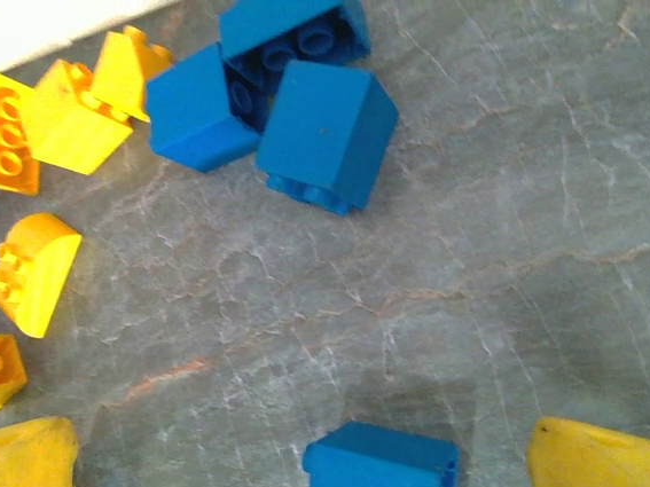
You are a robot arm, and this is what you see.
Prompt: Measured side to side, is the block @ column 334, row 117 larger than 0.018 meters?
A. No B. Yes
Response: B

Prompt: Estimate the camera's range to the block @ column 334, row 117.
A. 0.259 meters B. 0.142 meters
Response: B

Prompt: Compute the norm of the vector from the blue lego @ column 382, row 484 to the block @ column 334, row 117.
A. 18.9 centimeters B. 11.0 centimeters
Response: B

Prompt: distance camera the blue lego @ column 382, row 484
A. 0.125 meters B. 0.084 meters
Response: A

